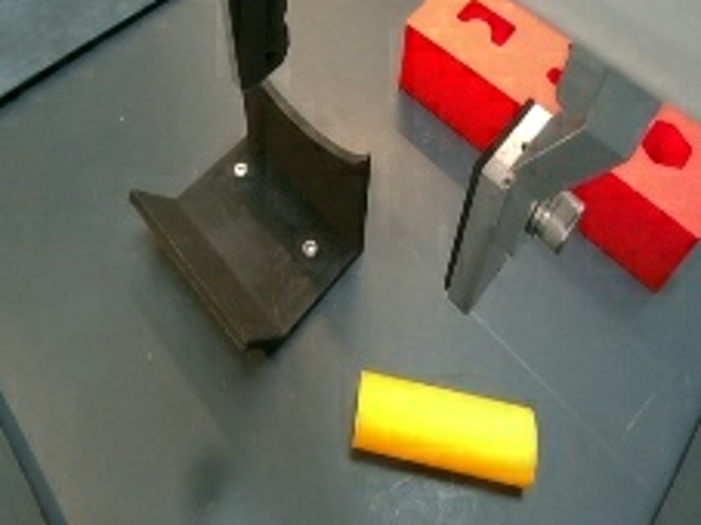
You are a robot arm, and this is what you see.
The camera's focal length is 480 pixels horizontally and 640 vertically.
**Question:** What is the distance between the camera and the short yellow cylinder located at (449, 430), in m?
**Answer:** Its depth is about 0.266 meters.

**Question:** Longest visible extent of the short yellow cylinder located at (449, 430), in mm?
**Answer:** I'd guess 98 millimeters.

